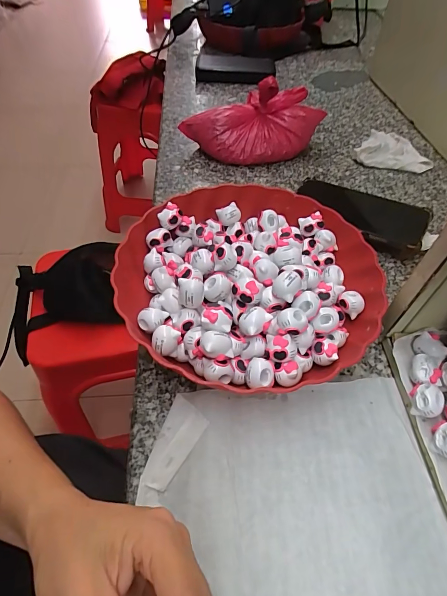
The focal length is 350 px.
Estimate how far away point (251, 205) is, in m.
0.31
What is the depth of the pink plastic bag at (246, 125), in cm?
50.8
